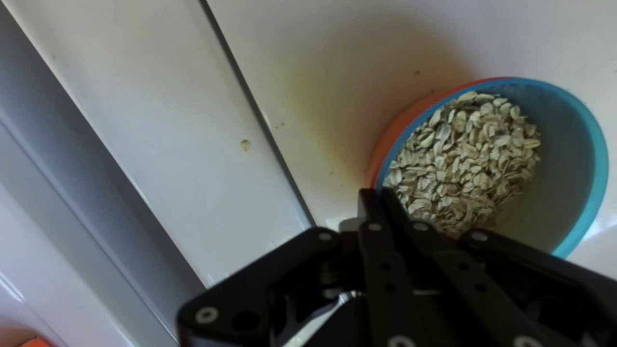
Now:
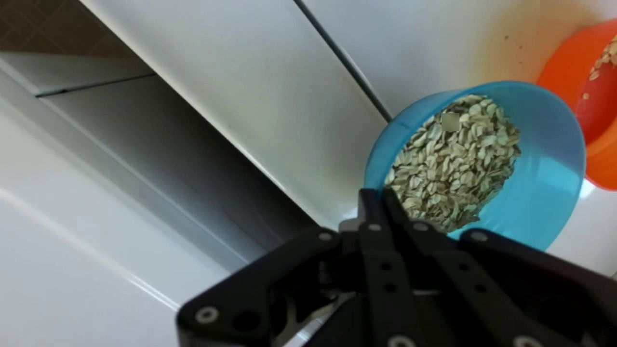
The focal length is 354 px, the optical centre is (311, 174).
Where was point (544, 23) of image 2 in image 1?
[469, 72]
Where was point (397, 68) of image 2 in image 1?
[277, 61]
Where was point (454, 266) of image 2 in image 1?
on the gripper
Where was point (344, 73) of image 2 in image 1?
[210, 46]
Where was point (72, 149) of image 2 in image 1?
out of view
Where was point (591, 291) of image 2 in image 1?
on the gripper
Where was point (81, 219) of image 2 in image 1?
out of view
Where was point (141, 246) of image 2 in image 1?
out of view
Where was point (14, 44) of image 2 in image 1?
out of view
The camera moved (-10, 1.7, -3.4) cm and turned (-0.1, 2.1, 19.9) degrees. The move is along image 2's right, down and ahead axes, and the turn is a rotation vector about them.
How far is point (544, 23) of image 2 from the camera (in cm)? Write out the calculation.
Same point in image 1: (469, 72)
Lens distortion: small
With the camera's turn undone = (469, 72) rotated by (0.1, -2.1, -19.9) degrees = (411, 28)
Shift in x = 411 - 544 = -133 px
Pixels from centre = 411 - 311 = 100 px
Depth = (focal length * move right - pixels from centre * move ahead) / shift = (354 * (-10) - 100 * (-3.4)) / (-133) = (-3540 - (-340)) / (-133) = -3200 / (-133) = 24.1 cm
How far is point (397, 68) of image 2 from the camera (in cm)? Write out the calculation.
Same point in image 1: (277, 61)
Lens distortion: small
With the camera's turn undone = (277, 61) rotated by (0.1, -2.1, -19.9) degrees = (227, 80)
Shift in x = 227 - 397 = -170 px
Pixels from centre = 227 - 311 = -84 px
Depth = (focal length * move right - pixels from centre * move ahead) / shift = (354 * (-10) - (-84) * (-3.4)) / (-170) = (-3540 - 285.6) / (-170) = -3825.6 / (-170) = 22.5 cm
